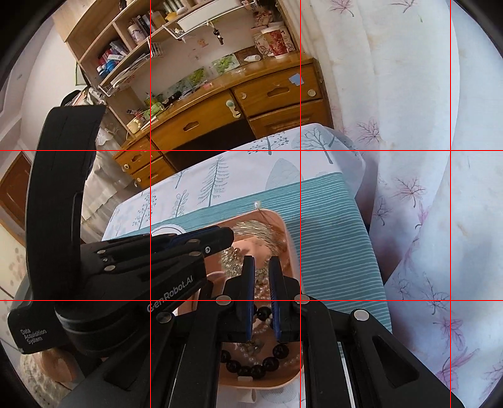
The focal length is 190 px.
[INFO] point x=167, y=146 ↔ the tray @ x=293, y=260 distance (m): 0.96
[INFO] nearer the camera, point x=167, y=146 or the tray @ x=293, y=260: tray @ x=293, y=260
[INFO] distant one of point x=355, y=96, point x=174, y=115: point x=174, y=115
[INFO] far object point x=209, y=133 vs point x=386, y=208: point x=209, y=133
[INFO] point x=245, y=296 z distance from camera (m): 0.08
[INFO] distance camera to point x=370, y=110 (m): 0.37
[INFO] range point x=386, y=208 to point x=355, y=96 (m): 0.29
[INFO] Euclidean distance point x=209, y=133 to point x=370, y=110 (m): 0.70
